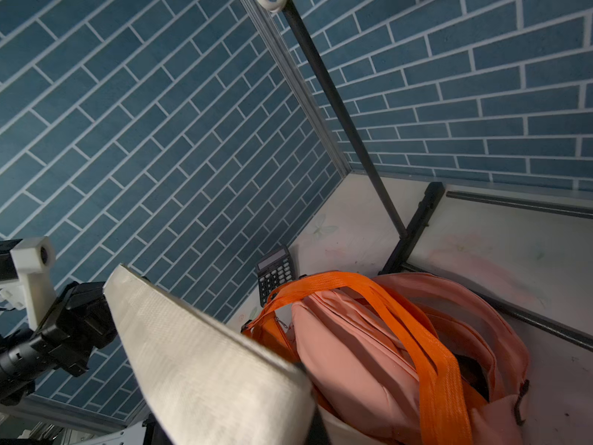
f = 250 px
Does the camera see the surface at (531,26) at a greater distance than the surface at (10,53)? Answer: no
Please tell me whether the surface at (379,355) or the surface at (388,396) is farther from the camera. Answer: the surface at (379,355)
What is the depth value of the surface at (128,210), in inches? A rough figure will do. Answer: 23 inches
